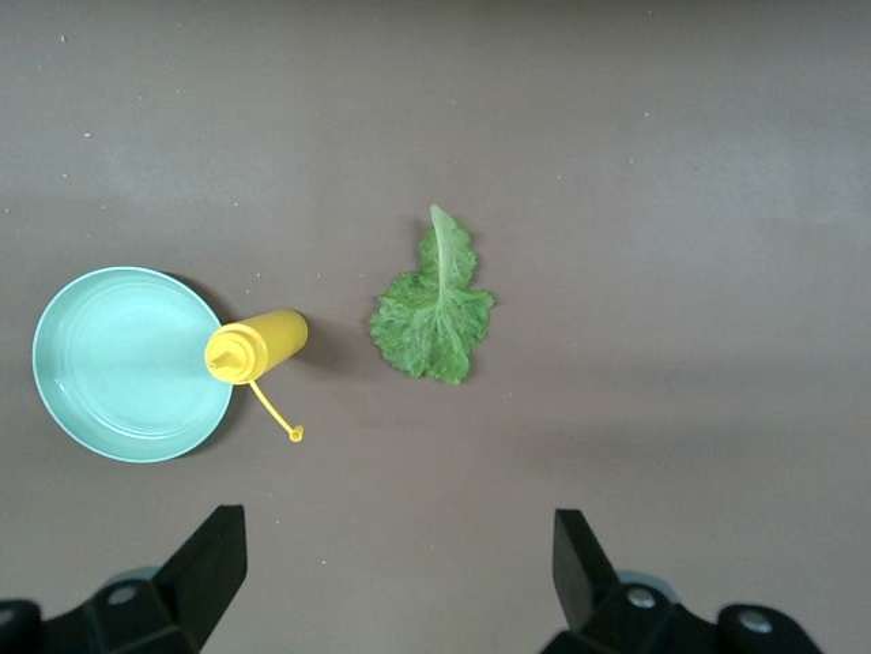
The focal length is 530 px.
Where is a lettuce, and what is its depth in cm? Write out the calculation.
Location: (436, 307)
Endpoints: (405, 372), (470, 241)
Size in pixels = √((470 − 405)² + (372 − 241)²) = 146 px
Real size ≈ 14.6 cm
Depth = focal length × real size / size in pixels = 530 × 14.6 / 146 = 53.0 cm
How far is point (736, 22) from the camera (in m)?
0.496
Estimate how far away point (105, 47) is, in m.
0.498
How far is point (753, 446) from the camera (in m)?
0.554
